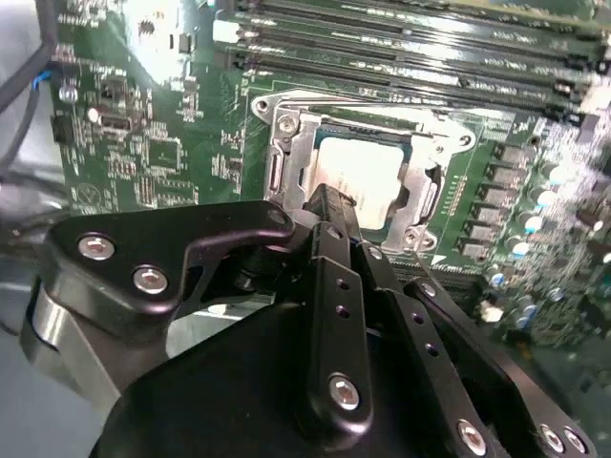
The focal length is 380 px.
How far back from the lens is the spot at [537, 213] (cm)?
19 centimetres
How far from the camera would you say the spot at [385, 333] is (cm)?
9 centimetres
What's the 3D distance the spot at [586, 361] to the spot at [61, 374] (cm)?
26 centimetres
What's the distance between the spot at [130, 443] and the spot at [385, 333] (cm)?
6 centimetres
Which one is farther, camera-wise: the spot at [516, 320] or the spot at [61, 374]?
the spot at [516, 320]
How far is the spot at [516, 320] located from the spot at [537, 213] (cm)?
7 centimetres
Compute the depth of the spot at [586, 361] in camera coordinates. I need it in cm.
22 centimetres
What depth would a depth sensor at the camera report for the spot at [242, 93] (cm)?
17 centimetres
